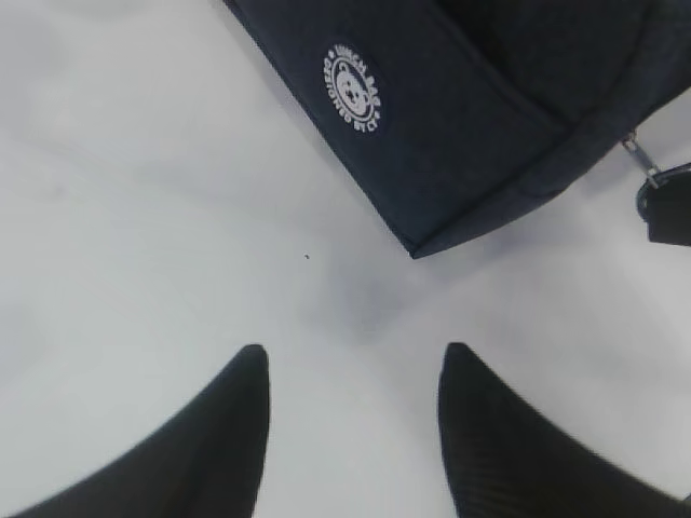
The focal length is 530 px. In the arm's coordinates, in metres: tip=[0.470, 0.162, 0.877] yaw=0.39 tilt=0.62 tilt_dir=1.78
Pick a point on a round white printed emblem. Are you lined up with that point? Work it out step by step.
Round white printed emblem: pixel (353, 89)
Spot straight below the gripper: (317, 376)
Offset right in the image ~ 0.006 m
Offset up in the image ~ 0.101 m
Image right, in the arm's axes = (cos(yaw), sin(yaw)) = (cos(0.39), sin(0.39)) = (0.925, 0.380)
Image up, in the arm's axes = (-sin(yaw), cos(yaw)) = (-0.380, 0.925)
Move = offset right * image right + offset up * image up = 0.006 * (0.925, 0.380) + 0.101 * (-0.380, 0.925) = (-0.033, 0.096) m
Goal = tip + move = (0.470, 0.162) + (-0.033, 0.096) = (0.437, 0.258) m
Length of the move = sqrt((-0.033)**2 + 0.096**2) = 0.102 m
Lined up (within 0.02 m)? 0.102 >= 0.02, so no
